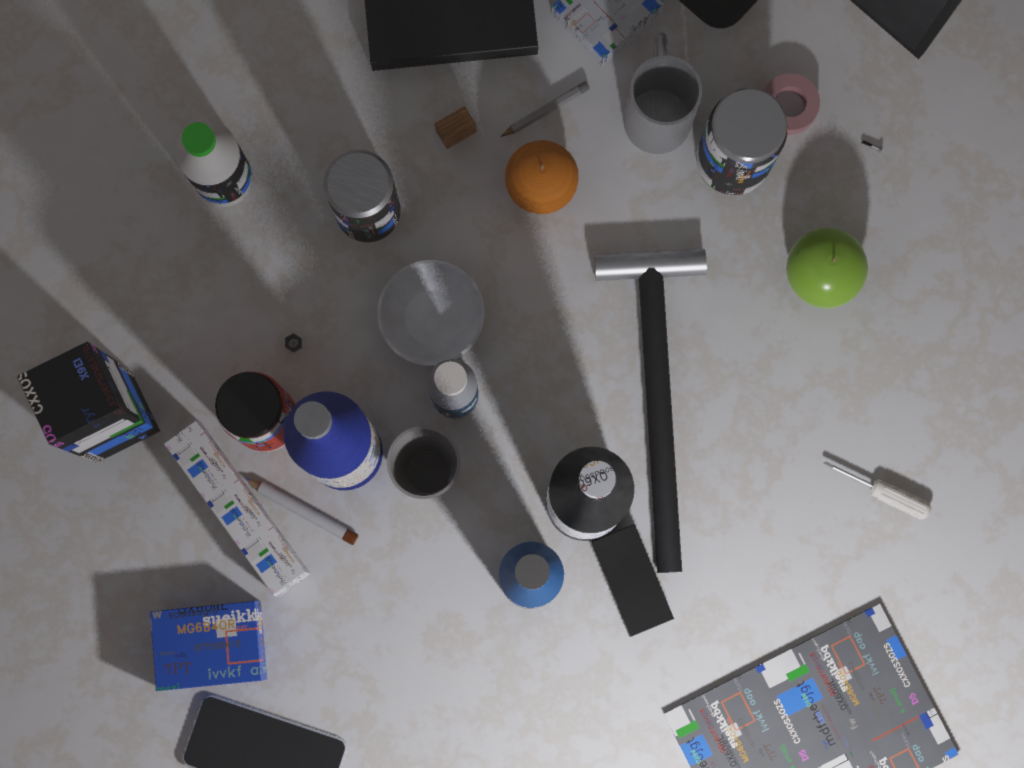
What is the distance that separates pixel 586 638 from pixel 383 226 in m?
0.451

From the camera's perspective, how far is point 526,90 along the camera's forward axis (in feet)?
6.220

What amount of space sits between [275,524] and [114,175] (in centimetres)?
39.1

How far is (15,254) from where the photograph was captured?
73.82 inches

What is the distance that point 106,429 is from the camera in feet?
5.631

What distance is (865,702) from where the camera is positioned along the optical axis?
180.6 cm

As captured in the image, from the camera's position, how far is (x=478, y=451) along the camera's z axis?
1.849 m

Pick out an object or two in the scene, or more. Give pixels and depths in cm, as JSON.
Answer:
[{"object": "hammer", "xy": [657, 379], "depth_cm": 183.2}, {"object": "cup", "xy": [423, 462], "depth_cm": 184.3}]

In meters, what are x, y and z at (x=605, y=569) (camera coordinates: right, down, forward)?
(0.091, 0.180, 1.806)

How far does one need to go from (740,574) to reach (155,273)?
2.155ft

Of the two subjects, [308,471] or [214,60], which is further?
[214,60]

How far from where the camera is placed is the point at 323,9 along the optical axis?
1907mm

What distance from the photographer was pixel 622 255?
6.070 feet

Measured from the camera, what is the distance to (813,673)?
1.810m

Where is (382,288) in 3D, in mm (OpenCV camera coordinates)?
(-130, -96, 1870)

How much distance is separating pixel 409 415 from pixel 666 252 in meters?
0.303

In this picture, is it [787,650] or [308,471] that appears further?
[787,650]

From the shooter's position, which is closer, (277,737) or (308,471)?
(308,471)
